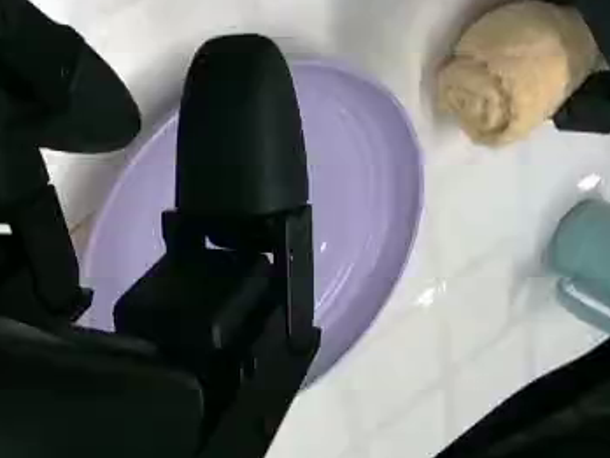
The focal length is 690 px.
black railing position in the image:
No black railing in this image.
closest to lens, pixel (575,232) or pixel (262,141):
pixel (262,141)
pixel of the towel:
(507,72)
